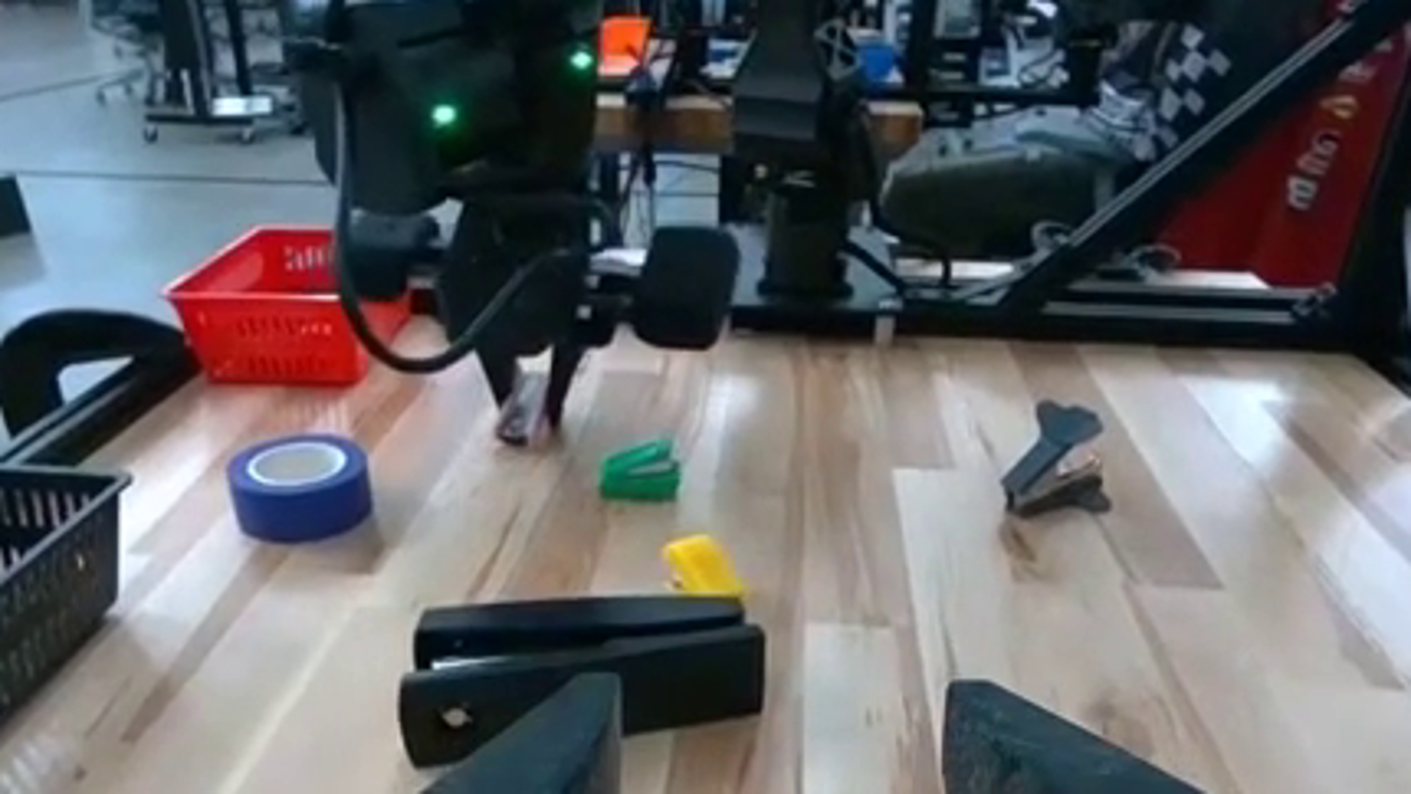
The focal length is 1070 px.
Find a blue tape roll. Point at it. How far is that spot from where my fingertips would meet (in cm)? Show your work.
Where the fingertips would meet: pixel (788, 746), depth ≈ 11.0 cm
Blue tape roll: pixel (300, 474), depth ≈ 47.6 cm
Ahead = object depth − fingertip depth = 47.6 − 11.0 = 36.6 cm
Right of the fingertips ≈ -18.5 cm
Down from the fingertips ≈ -5.8 cm
Straight-line distance = √(ahead² + right² + down²) = √(36.6² + (-18.5)² + (-5.8)²) = 41.4 cm
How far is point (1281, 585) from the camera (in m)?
0.451
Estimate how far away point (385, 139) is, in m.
0.408
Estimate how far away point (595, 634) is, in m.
0.370
